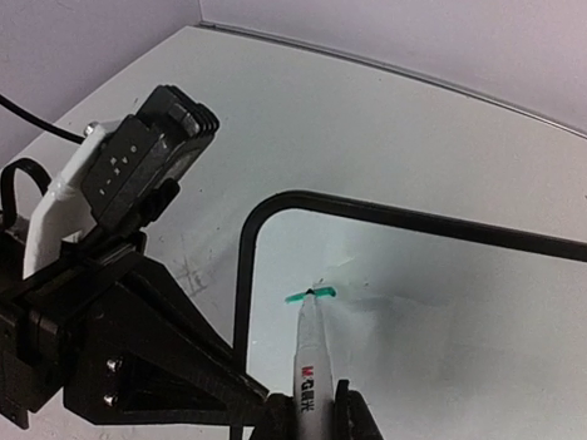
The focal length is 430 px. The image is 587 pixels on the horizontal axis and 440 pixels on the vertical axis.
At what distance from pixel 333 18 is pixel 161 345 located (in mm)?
549

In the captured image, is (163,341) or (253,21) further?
(253,21)

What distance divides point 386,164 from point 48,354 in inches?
14.04

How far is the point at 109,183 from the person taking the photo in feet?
0.46

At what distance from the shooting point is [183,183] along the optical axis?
43.0 cm

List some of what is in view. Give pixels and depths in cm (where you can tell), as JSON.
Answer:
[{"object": "board", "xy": [522, 331]}, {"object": "white marker", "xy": [307, 362], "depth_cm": 10.6}]

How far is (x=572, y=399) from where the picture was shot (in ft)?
0.42

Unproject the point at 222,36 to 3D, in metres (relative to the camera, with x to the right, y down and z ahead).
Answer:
(-0.114, -0.286, 0.631)

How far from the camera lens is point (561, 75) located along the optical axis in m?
0.43

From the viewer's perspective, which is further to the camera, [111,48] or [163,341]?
[111,48]

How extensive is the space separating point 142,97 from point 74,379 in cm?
46.4

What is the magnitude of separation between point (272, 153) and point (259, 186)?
0.152 ft

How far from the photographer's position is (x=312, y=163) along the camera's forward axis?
43.3cm

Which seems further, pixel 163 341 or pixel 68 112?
pixel 68 112

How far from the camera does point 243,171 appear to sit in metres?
0.43

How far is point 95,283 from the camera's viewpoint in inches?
6.21

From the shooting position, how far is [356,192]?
1.325 ft

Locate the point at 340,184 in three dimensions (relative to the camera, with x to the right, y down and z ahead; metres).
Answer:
(0.045, -0.034, 0.411)
